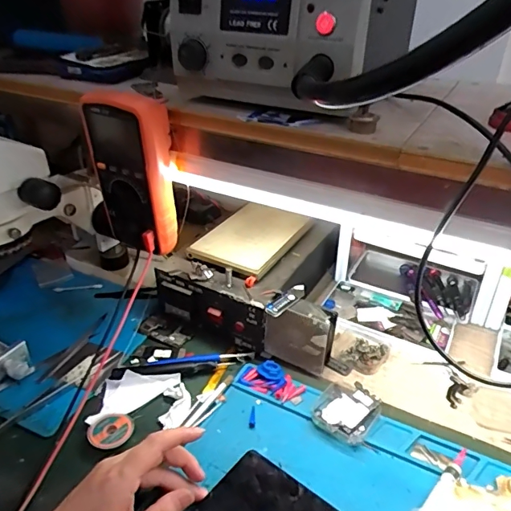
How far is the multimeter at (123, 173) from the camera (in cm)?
51.2
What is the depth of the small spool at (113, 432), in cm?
48.1
